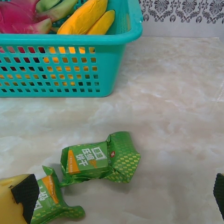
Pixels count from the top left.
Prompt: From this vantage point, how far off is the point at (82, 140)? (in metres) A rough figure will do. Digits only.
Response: 0.22

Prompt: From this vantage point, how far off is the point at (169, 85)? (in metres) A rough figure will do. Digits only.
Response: 0.29

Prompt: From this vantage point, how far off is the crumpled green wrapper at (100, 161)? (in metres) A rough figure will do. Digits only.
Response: 0.18

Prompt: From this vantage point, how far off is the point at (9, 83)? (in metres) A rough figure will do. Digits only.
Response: 0.25

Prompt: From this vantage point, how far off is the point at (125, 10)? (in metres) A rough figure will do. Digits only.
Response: 0.27

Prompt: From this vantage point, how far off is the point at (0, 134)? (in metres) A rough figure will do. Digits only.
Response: 0.23

